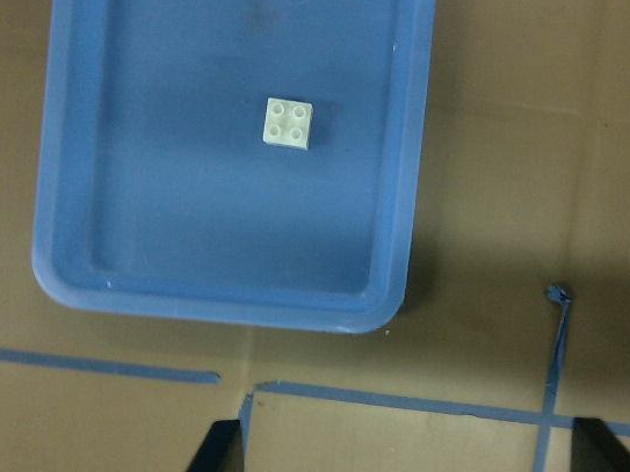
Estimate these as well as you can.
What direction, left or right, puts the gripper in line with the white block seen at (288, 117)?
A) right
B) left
B
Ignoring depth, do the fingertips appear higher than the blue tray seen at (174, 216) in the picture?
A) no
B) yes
A
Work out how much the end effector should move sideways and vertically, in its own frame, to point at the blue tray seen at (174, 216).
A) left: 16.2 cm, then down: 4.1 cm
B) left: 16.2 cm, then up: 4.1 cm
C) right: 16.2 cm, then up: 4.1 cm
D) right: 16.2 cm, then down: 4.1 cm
B
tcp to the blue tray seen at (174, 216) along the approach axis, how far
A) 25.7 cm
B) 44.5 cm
A
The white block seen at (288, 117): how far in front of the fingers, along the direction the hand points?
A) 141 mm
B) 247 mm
B
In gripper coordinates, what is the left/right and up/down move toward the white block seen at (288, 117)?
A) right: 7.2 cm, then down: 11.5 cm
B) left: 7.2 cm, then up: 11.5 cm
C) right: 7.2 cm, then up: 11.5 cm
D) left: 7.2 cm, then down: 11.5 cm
B
